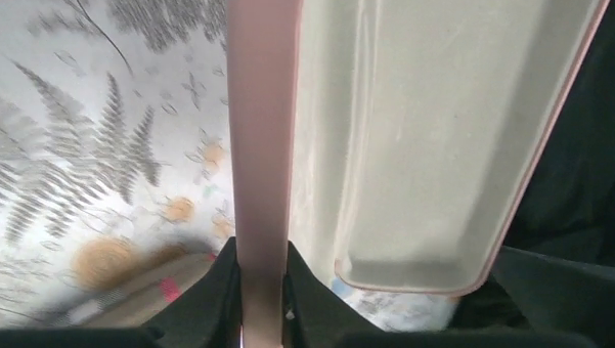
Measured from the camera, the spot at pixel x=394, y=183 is 0.188 m away.
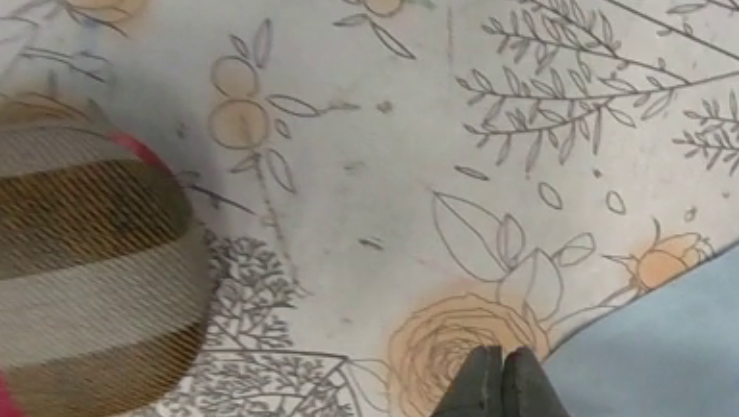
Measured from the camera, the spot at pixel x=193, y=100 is 0.191 m away.
